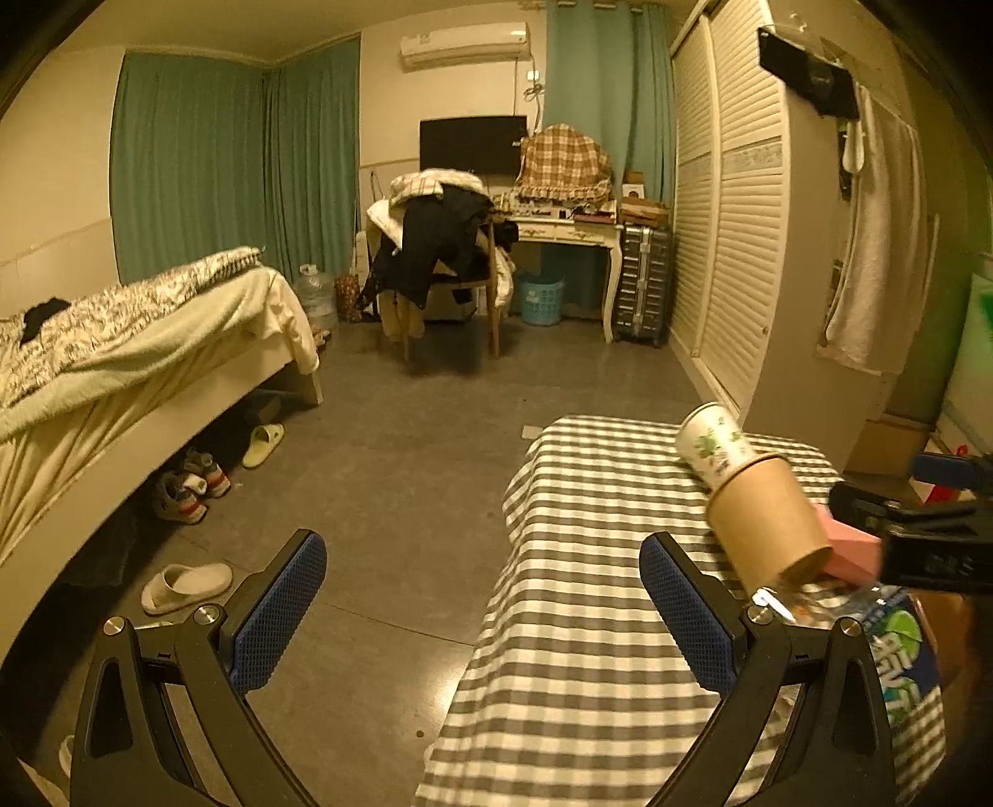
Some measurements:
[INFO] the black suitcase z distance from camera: 1997 mm
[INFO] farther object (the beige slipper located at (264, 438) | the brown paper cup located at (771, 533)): The beige slipper
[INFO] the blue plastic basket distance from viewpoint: 2262 mm
